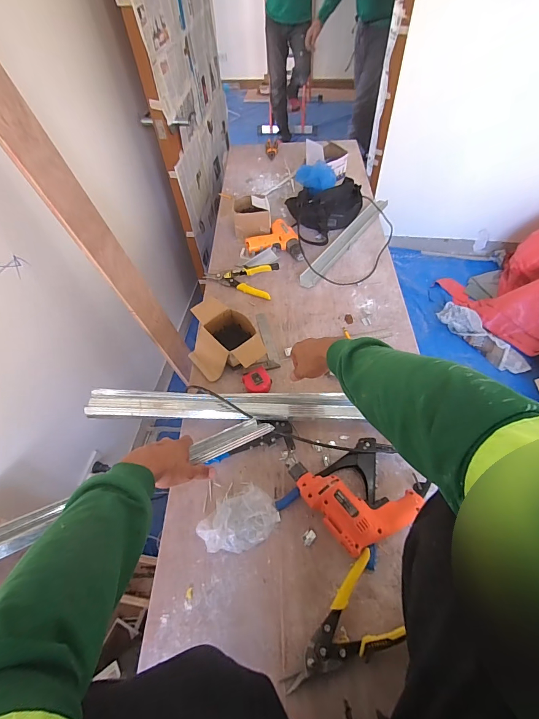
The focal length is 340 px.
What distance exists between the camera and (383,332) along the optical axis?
3.078 ft

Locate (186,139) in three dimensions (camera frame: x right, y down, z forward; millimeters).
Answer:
(-293, -774, 1210)

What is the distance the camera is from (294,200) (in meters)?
1.178

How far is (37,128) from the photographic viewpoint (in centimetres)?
63.1

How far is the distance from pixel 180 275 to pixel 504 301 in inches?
62.50

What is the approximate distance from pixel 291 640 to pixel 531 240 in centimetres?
193.2

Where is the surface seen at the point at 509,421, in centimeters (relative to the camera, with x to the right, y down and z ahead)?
(18.2, 4.7, 26.0)

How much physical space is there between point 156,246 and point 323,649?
1419 mm

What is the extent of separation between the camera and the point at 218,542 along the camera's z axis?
1.967 ft

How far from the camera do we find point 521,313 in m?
1.643

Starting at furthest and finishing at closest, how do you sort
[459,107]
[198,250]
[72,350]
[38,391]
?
[459,107], [198,250], [72,350], [38,391]

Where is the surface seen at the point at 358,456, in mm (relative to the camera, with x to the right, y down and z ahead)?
(187, 203, 716)

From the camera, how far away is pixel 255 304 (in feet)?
3.307

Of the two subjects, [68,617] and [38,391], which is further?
[38,391]

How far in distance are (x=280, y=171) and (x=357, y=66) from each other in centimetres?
126.7

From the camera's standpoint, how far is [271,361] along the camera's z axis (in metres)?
0.890

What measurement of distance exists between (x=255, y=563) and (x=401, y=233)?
6.874 ft

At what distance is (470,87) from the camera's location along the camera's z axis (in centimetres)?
168.4

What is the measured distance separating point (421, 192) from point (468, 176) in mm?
250

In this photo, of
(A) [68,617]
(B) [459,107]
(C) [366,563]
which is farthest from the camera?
(B) [459,107]

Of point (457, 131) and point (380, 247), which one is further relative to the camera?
point (457, 131)

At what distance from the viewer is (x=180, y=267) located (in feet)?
5.309
